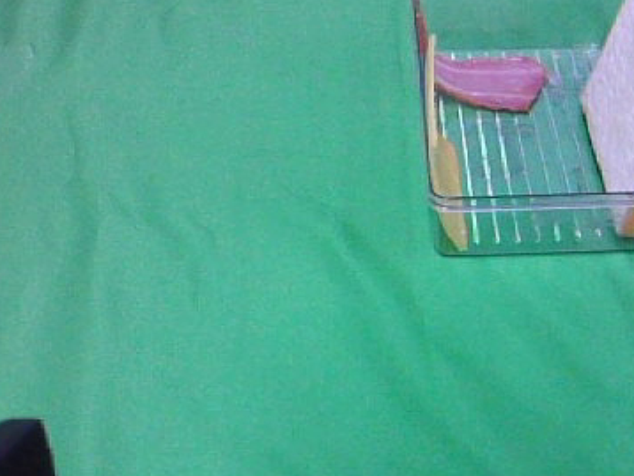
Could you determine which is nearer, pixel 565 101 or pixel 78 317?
pixel 78 317

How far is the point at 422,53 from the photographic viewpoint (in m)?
0.518

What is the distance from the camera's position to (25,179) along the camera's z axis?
51.3 cm

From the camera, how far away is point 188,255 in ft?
1.541

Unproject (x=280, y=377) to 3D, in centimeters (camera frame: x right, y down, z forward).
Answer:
(-1.7, 6.6, 41.7)

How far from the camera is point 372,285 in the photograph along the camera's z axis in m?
0.449

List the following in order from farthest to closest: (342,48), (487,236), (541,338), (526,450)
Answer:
(342,48), (487,236), (541,338), (526,450)

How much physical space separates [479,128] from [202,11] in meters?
0.215

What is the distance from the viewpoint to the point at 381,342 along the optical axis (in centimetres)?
42.6

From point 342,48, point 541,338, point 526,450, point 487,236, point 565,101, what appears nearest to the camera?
point 526,450

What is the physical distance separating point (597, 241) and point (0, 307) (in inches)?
12.09

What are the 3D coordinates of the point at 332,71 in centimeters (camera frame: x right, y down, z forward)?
(1.0, -10.6, 56.1)

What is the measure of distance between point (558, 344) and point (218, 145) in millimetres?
229

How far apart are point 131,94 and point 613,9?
313 millimetres

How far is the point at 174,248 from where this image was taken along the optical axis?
473 millimetres

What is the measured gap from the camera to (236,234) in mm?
477

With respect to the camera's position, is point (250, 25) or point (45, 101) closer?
point (45, 101)

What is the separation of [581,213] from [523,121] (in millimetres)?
99

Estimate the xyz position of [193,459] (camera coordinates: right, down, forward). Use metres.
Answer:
(-0.054, 0.098, 0.394)

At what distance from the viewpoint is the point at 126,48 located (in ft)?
1.919

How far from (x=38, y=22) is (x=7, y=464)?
21.51 inches

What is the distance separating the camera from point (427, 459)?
0.385 meters

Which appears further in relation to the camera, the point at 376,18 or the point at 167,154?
the point at 376,18
